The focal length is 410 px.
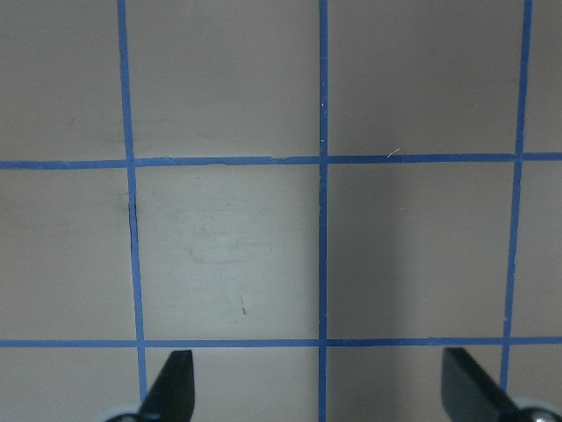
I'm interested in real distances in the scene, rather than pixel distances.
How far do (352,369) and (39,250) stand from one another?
437 millimetres

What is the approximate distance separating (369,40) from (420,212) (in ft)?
0.713

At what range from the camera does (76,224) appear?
0.517m

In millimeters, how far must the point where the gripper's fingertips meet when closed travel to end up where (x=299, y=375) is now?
412

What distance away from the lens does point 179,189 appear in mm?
510

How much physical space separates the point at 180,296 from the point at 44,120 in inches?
10.92

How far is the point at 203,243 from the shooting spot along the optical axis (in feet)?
1.702

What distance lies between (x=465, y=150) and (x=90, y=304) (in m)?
0.517

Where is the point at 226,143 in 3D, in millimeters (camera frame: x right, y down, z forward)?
(-72, -82, 502)

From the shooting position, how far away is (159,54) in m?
0.489

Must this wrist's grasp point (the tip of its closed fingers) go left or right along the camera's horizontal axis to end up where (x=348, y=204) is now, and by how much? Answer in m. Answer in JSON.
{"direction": "right", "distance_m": 0.068}

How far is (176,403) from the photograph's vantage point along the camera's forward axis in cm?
12.4

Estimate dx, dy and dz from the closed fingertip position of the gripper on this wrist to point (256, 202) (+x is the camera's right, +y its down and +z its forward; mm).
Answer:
(-47, -68, 350)

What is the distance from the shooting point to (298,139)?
1.641ft

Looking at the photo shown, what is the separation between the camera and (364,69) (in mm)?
488

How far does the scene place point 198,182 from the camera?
1.668ft

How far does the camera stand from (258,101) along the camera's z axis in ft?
1.623

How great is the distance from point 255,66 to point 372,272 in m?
0.294

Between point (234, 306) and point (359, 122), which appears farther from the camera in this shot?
point (234, 306)

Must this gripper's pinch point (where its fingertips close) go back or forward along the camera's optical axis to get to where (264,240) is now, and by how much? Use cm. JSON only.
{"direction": "forward", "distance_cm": 35.6}

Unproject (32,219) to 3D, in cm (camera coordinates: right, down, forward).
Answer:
(-32.3, 1.2, 51.7)

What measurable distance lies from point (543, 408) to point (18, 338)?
707 millimetres

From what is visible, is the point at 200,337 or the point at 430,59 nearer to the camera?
the point at 430,59

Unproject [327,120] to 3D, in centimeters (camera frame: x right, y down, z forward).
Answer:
(5.3, -11.0, 49.7)
